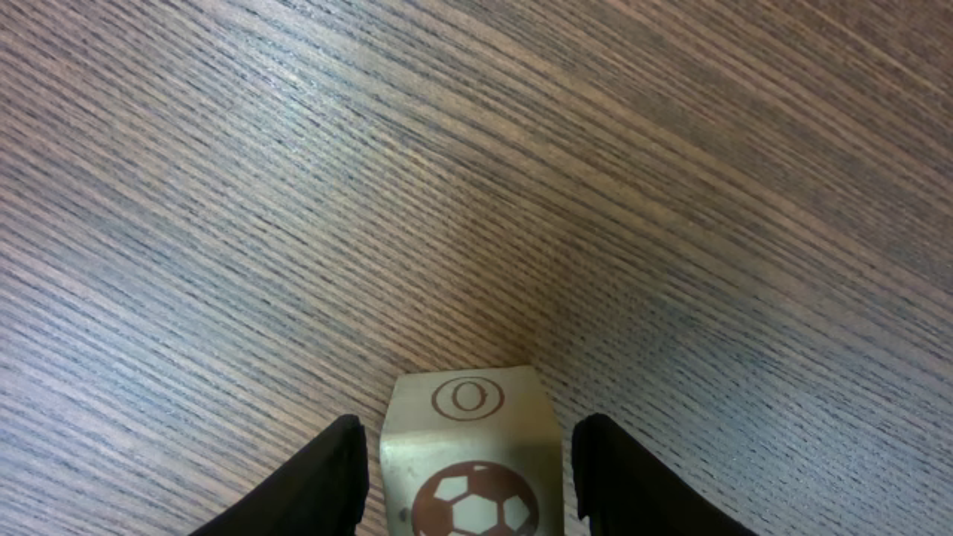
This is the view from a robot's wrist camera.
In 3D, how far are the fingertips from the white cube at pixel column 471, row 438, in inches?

About 0.7 inches from the white cube at pixel column 471, row 438.

